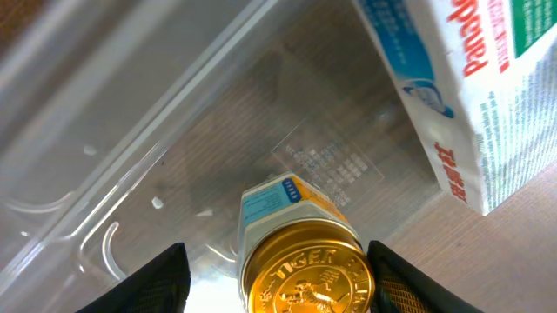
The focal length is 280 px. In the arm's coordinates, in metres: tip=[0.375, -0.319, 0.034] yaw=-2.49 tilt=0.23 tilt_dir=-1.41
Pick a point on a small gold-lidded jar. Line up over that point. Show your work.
Small gold-lidded jar: pixel (305, 269)
Going straight down, the gripper lands at: (277, 256)
Offset right in the picture ≈ 0.006 m
Offset up in the picture ≈ 0.005 m (as if seen from straight overhead; perspective puts the point's pixel below the landing spot)
Picture right, in the arm's axes = (cos(yaw), sin(yaw)) = (cos(-2.49), sin(-2.49)) = (-0.795, -0.606)
Picture up, in the arm's axes = (-sin(yaw), cos(yaw)) = (0.606, -0.795)
Move = offset right · picture right + offset up · picture up = 0.006 · (-0.795, -0.606) + 0.005 · (0.606, -0.795) = (-0.002, -0.008) m
Target = tip + move = (0.375, -0.319) + (-0.002, -0.008) = (0.373, -0.327) m
Length of the move = √((-0.002)² + (-0.008)²) = 0.008 m
Lined up already (within 0.02 m)? 0.008 < 0.02, so yes
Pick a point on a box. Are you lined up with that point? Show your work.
Box: pixel (470, 96)
Going straight down, the gripper lands at: (277, 256)
Offset right in the picture ≈ 0.046 m
Offset up in the picture ≈ 0.054 m
Picture right, in the arm's axes = (cos(yaw), sin(yaw)) = (cos(-2.49), sin(-2.49)) = (-0.795, -0.606)
Picture up, in the arm's axes = (-sin(yaw), cos(yaw)) = (0.606, -0.795)
Move = offset right · picture right + offset up · picture up = 0.046 · (-0.795, -0.606) + 0.054 · (0.606, -0.795) = (-0.004, -0.071) m
Target = tip + move = (0.375, -0.319) + (-0.004, -0.071) = (0.371, -0.390) m
Length of the move = √((-0.004)² + (-0.071)²) = 0.071 m
Lined up (within 0.02 m)? 0.071 ≥ 0.02, so no
